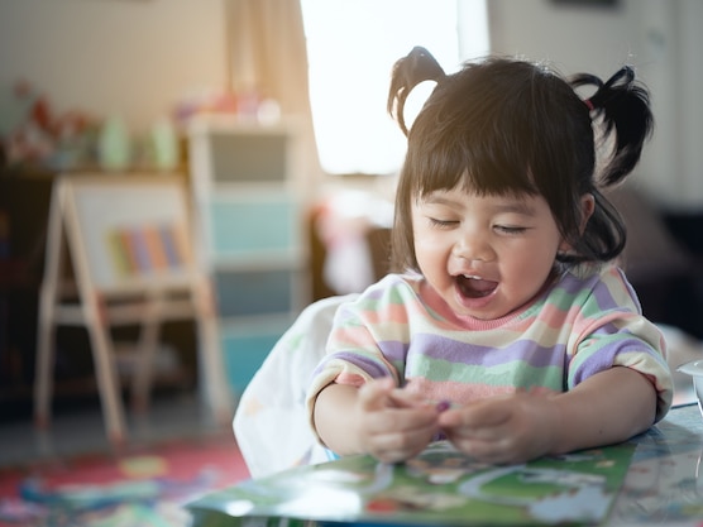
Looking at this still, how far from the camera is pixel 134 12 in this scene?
4.22 m

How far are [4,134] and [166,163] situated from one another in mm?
655

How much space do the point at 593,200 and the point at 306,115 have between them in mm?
3773

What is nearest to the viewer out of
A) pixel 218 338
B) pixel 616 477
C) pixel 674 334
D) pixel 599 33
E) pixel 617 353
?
pixel 616 477

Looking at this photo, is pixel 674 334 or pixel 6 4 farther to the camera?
pixel 6 4

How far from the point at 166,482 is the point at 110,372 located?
0.96 m

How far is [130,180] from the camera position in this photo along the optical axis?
374cm

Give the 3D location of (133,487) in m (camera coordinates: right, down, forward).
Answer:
(-0.62, 0.63, 2.58)

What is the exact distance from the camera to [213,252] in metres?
3.92

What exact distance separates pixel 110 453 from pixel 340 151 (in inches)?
89.5

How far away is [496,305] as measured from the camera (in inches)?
29.9

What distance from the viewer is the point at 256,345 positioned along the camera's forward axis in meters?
4.01

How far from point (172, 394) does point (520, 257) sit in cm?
366

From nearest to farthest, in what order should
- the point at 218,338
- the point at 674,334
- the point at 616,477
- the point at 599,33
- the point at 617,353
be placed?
the point at 616,477
the point at 617,353
the point at 674,334
the point at 218,338
the point at 599,33

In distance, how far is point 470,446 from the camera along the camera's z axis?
0.57m

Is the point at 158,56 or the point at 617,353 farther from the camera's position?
the point at 158,56

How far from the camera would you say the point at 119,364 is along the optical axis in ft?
13.3

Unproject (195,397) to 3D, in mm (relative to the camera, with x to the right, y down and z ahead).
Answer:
(-710, 609, 4148)

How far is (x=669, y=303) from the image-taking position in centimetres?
428

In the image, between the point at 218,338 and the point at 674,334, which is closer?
the point at 674,334

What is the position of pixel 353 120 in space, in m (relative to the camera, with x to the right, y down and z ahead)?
(0.01, -0.76, 4.85)

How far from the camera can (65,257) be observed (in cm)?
397

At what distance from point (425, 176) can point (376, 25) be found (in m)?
4.31
